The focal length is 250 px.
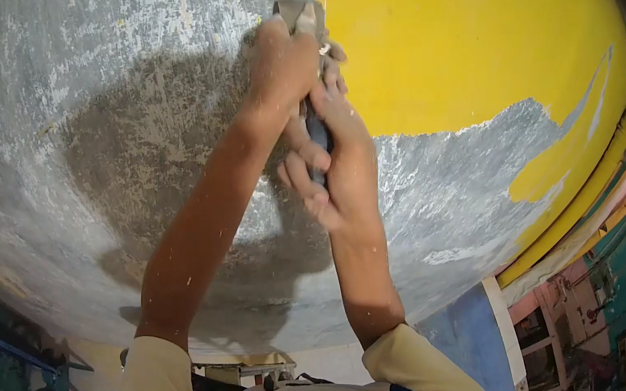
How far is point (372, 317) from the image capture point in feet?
1.025

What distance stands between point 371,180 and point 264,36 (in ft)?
0.498

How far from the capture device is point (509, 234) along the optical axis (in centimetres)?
93.5

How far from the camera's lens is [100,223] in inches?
15.64

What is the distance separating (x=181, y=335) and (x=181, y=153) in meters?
0.252

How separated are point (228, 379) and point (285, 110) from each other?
28.20 inches

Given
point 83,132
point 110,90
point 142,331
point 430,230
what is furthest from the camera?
point 430,230

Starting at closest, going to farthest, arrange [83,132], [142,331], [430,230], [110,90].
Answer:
[142,331] → [110,90] → [83,132] → [430,230]

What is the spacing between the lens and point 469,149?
0.446 meters

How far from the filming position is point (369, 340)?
0.350 metres

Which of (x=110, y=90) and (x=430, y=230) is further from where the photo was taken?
(x=430, y=230)

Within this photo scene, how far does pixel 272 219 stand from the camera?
0.494 meters

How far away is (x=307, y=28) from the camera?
0.191 metres

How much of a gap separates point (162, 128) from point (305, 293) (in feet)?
2.469

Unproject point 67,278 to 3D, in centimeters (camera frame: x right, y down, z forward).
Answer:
(-90.5, 30.4, 56.0)

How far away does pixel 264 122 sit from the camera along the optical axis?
0.612 ft

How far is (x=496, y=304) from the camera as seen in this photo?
140.1 centimetres

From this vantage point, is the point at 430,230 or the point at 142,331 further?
the point at 430,230

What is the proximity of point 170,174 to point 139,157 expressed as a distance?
0.059 m

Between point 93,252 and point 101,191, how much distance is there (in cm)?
28.5

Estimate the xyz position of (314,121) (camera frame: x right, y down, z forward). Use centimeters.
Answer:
(0.2, -6.3, 20.9)

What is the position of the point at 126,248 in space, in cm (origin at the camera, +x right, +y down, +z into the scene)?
(-44.1, 12.4, 47.3)
